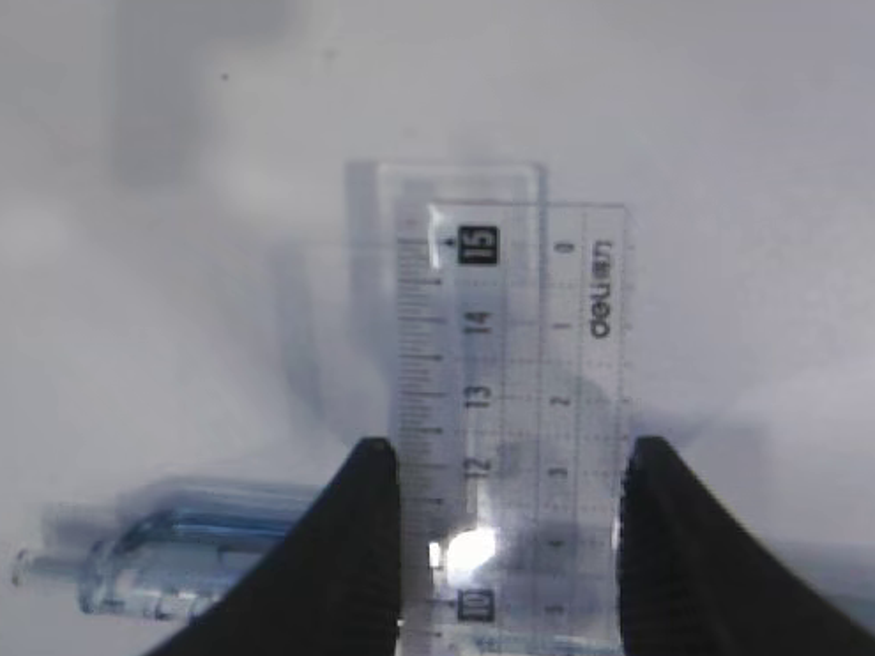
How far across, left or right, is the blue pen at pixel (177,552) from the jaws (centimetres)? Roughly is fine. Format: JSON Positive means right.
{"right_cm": -5}

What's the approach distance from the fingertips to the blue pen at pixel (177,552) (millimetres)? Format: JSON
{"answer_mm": 8}

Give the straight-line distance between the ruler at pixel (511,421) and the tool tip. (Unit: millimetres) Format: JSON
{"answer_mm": 7}

